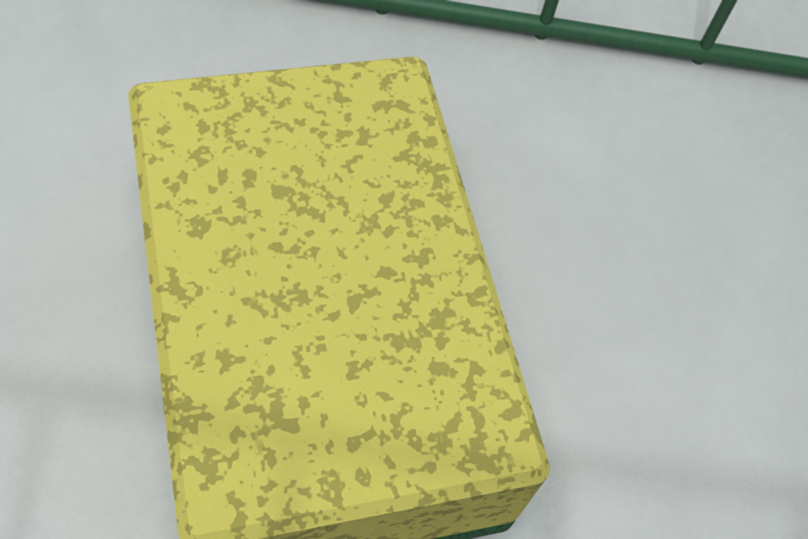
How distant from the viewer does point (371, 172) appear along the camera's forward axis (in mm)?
201

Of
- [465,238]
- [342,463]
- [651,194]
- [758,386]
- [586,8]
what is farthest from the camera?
[586,8]

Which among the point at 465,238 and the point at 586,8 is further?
the point at 586,8

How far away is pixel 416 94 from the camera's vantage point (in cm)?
21.2

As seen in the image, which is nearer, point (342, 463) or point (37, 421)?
point (342, 463)

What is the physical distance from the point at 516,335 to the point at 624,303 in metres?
0.03

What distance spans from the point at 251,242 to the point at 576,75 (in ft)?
0.39

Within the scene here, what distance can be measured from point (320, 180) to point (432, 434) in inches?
2.29

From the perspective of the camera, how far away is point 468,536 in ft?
0.64

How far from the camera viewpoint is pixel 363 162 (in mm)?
201

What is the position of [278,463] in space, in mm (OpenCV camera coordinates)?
(-22, 33, 167)

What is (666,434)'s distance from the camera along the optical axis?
0.709 ft

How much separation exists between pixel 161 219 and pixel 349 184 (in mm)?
38

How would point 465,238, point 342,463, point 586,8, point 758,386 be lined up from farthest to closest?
point 586,8
point 758,386
point 465,238
point 342,463

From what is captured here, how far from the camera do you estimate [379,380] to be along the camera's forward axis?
0.582ft

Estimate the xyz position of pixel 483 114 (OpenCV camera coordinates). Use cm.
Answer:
(2.1, -4.1, 25.7)

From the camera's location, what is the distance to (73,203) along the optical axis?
0.23 meters

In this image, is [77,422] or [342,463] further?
[77,422]

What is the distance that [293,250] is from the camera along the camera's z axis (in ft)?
0.62

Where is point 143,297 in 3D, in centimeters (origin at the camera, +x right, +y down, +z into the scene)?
(-5.9, 0.6, 21.9)

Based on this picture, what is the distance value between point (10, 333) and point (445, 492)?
0.10 m

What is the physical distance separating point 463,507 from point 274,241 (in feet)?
0.20

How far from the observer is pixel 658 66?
0.27 meters
